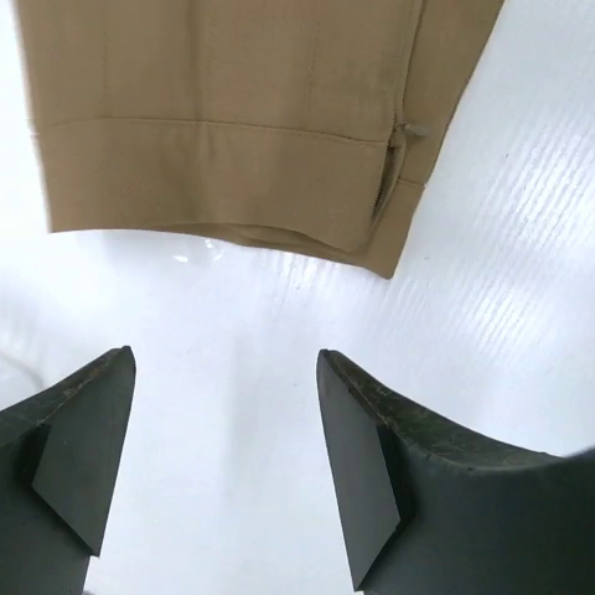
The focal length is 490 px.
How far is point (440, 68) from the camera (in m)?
0.185
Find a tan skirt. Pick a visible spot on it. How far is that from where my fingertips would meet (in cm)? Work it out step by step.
Where the fingertips would meet: pixel (223, 357), depth ≈ 14.9 cm
Tan skirt: pixel (215, 125), depth ≈ 22.0 cm
Forward = object depth - fingertip depth = 22.0 - 14.9 = 7.1 cm
Right of the fingertips ≈ -0.7 cm
Down from the fingertips ≈ -9.8 cm
Total distance = sqrt(forward^2 + right^2 + down^2) = sqrt(7.1^2 + (-0.7)^2 + (-9.8)^2) = 12.1 cm
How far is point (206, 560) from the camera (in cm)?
33.7
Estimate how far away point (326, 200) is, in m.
0.216
